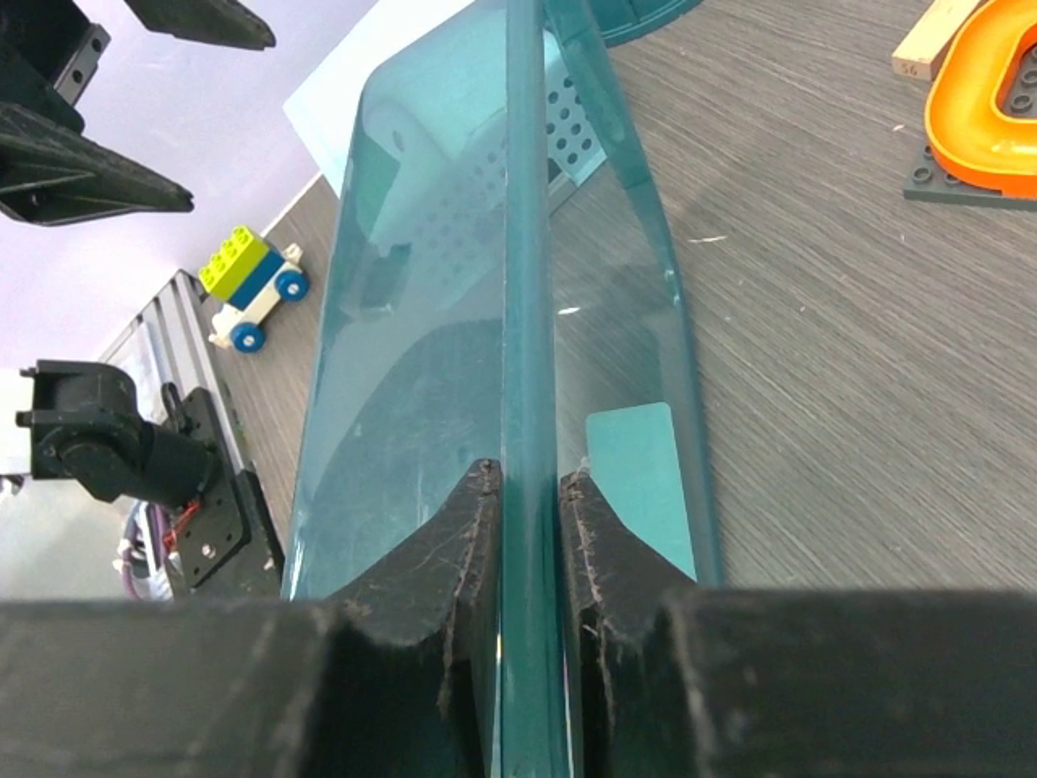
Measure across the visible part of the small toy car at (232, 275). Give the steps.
Real span ~ 6.5 cm
Edges: (212, 258), (271, 308)
Span in pixels = sqrt((271 - 212)**2 + (308 - 258)**2) = 77 px
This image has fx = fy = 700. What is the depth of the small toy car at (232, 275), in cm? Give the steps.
Depth = focal length * real span / span in pixels = 700 * 6.5 / 77 = 59.1 cm
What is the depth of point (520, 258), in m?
0.152
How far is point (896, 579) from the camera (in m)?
0.311
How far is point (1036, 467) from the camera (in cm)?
30.1
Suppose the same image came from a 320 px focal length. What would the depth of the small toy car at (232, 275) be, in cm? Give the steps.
Depth = focal length * real span / span in pixels = 320 * 6.5 / 77 = 27.0 cm
